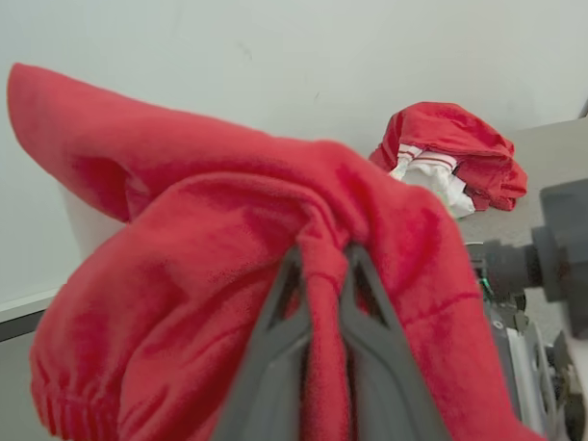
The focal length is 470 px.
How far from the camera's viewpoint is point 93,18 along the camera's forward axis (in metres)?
0.578

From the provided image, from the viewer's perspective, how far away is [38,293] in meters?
0.739

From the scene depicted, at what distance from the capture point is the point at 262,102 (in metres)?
0.795

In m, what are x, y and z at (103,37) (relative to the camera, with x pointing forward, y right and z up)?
(0.595, -0.239, 0.231)

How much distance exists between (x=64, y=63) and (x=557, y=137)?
774mm

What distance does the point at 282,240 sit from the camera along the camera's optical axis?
0.339ft

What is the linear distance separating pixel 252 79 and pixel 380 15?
0.278 m

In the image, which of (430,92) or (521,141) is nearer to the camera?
(521,141)

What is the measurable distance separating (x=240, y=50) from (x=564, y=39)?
3.380 ft

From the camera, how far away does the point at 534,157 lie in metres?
0.718

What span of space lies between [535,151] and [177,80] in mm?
568

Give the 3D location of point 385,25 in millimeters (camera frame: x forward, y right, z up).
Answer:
(861, 171, 363)

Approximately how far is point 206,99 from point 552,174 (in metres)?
0.531

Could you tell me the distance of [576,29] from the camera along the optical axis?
4.175 feet

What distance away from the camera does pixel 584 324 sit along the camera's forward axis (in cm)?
13.0

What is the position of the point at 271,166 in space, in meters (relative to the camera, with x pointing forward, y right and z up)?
(0.103, -0.005, 0.012)

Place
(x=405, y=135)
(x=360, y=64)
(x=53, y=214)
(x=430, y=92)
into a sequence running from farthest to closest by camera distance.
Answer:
(x=430, y=92) → (x=360, y=64) → (x=53, y=214) → (x=405, y=135)

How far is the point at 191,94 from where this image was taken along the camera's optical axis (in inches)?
27.96

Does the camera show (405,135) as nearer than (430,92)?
Yes

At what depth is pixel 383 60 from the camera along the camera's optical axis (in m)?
0.909

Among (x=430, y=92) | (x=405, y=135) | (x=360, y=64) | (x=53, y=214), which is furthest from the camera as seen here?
(x=430, y=92)

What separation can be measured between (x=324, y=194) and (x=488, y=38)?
3.746 feet
